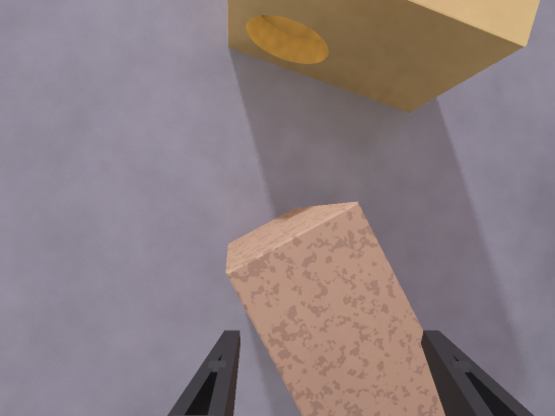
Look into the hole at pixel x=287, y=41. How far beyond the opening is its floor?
17 mm
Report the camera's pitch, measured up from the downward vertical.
7°
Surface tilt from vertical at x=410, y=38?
0°
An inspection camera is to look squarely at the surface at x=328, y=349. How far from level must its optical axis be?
90°
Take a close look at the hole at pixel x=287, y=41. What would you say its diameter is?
52 mm
